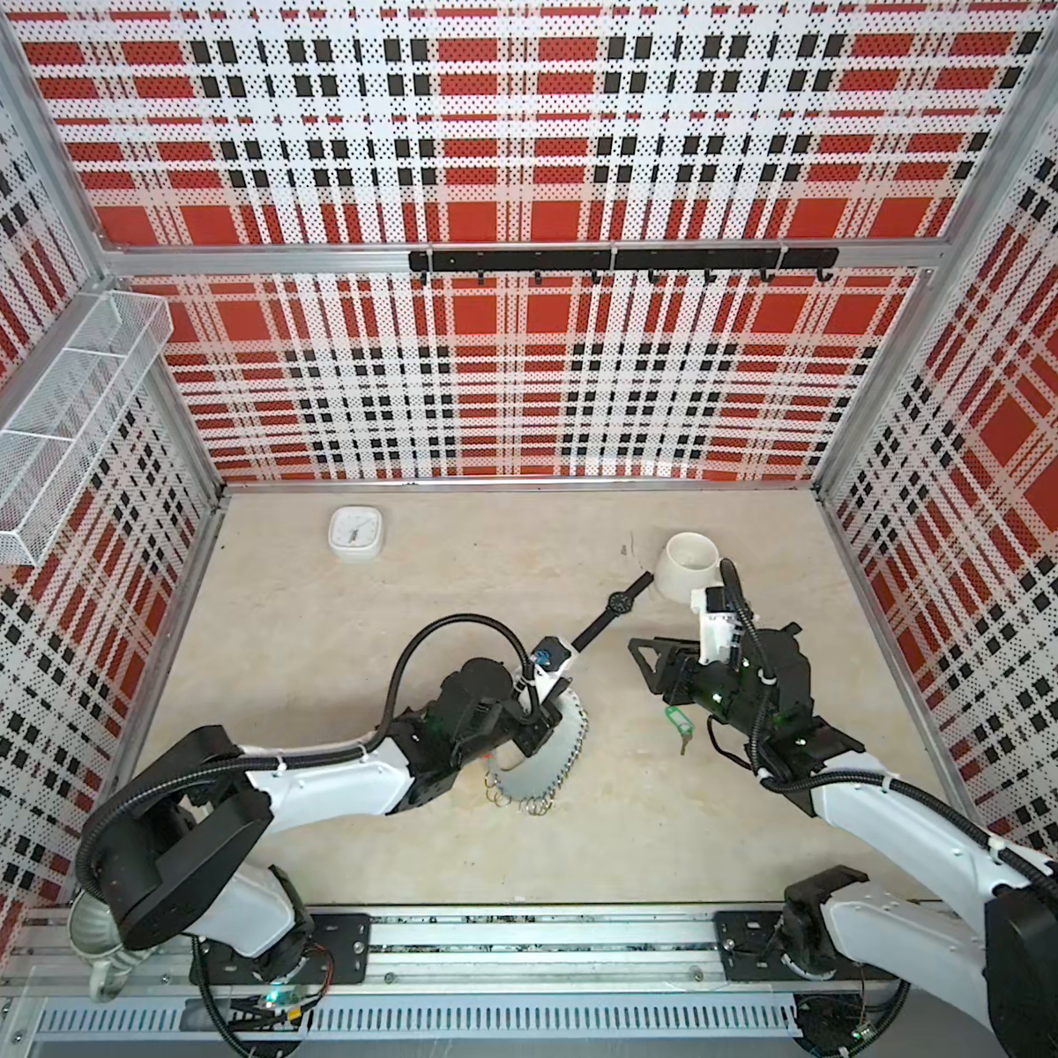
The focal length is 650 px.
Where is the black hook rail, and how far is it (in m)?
(598, 262), 0.920 m
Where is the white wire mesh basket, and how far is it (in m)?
(0, 513), 0.690 m
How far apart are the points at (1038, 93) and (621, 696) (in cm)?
90.4
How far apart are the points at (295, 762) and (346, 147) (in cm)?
75.3
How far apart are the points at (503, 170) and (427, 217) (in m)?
0.123
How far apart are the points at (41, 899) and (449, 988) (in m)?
0.520
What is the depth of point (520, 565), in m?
1.128
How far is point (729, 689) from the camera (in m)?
0.727
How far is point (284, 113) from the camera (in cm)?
79.7
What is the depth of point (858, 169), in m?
0.854
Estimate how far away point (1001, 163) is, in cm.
81.6
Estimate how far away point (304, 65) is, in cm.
76.1
